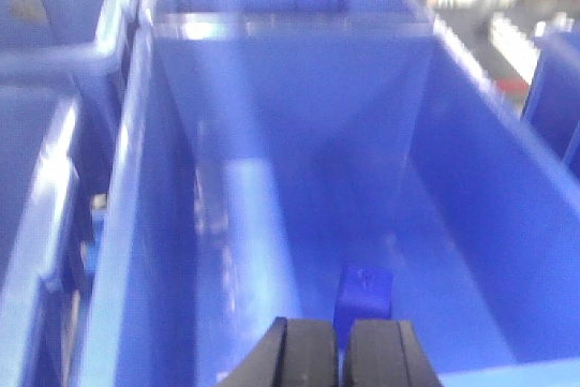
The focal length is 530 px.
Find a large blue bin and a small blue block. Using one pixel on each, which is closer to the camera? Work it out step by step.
Large blue bin: at (271, 170), depth: about 67.1 cm
Small blue block: at (365, 294), depth: about 43.2 cm
Compare the depths: 43.2 < 67.1
Answer: small blue block
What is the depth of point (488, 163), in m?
0.513
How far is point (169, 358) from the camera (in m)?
0.412
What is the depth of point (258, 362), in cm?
9.8
